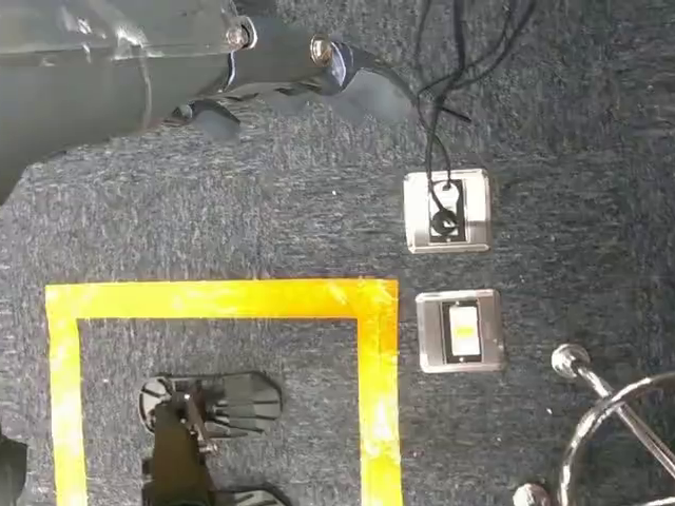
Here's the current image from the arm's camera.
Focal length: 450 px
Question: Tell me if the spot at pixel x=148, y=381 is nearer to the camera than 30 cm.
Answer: No.

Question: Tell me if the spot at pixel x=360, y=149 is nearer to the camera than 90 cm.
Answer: Yes.

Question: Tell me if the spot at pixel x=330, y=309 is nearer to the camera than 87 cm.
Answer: Yes.

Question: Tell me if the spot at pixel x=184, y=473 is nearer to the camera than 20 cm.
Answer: No.

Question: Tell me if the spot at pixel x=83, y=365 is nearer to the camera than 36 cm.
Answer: No.

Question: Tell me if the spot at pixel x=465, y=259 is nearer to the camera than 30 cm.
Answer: No.

